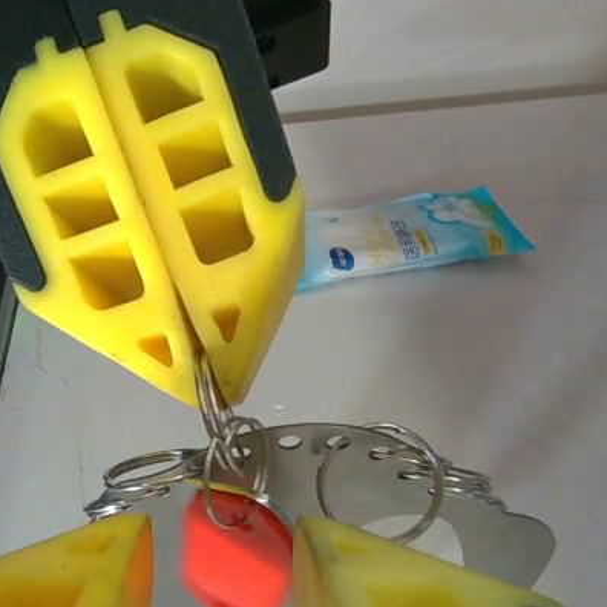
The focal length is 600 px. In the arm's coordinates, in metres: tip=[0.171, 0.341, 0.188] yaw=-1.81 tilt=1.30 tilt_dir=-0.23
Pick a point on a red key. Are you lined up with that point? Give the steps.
Red key: pixel (235, 569)
Going straight down, the gripper lands at: (229, 601)
Gap right in the image ≈ 0.001 m
Gap up in the image ≈ 0.004 m
Image right, in the arm's axes = (cos(yaw), sin(yaw)) = (cos(-1.81), sin(-1.81)) = (-0.237, -0.972)
Image up, in the arm's axes = (-sin(yaw), cos(yaw)) = (0.972, -0.237)
Move = gap right · image right + gap up · image up = 0.001 · (-0.237, -0.972) + 0.004 · (0.972, -0.237) = (0.004, -0.002) m
New position = tip + move = (0.171, 0.341) + (0.004, -0.002) = (0.175, 0.339) m
Length of the move = √(0.004² + (-0.002)²) = 0.004 m
Lined up (within 0.02 m)? 0.004 < 0.02, so yes
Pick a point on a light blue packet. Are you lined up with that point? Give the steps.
Light blue packet: pixel (428, 229)
Going straight down, the gripper lands at: (229, 601)
Gap right in the image ≈ 0.139 m
Gap up in the image ≈ 0.316 m
Image right, in the arm's axes = (cos(yaw), sin(yaw)) = (cos(-1.81), sin(-1.81)) = (-0.237, -0.972)
Image up, in the arm's axes = (-sin(yaw), cos(yaw)) = (0.972, -0.237)
Move = gap right · image right + gap up · image up = 0.139 · (-0.237, -0.972) + 0.316 · (0.972, -0.237) = (0.274, -0.210) m
New position = tip + move = (0.171, 0.341) + (0.274, -0.210) = (0.445, 0.131) m
Length of the move = √(0.274² + (-0.210)²) = 0.345 m
Lined up (within 0.02 m)? 0.345 ≥ 0.02, so no
